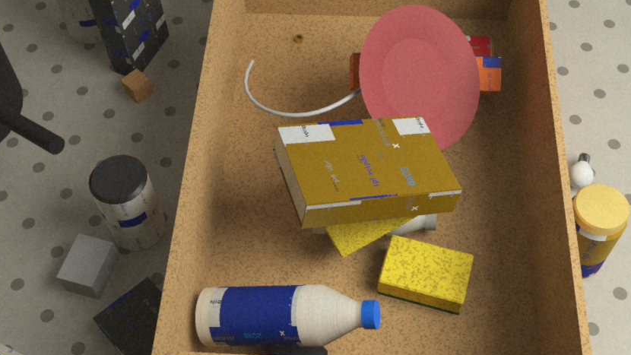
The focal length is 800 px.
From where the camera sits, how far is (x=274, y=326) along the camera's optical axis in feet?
2.679

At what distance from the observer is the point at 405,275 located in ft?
2.984

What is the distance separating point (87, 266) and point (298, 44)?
0.441m

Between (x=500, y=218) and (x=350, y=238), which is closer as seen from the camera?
(x=350, y=238)

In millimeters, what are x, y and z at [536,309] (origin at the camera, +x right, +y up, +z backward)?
(251, -151, -907)

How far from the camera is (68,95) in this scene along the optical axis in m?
1.111

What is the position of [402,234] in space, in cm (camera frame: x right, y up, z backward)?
(10.4, -6.8, -95.5)

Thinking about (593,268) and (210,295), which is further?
(593,268)

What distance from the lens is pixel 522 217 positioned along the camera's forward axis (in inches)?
38.87

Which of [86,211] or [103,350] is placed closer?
[103,350]

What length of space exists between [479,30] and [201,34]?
1.327ft

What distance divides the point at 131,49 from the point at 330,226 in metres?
0.395

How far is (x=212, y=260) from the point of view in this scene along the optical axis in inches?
38.01

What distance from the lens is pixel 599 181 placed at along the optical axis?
3.335 feet

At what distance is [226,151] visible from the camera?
105.0 cm

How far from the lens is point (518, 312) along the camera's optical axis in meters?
0.921

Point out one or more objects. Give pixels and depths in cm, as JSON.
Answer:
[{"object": "plate", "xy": [420, 71], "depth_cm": 96.7}, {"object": "block", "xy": [88, 266], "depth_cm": 92.7}, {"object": "can", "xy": [128, 202], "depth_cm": 88.1}]

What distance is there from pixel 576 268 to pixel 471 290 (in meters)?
0.189
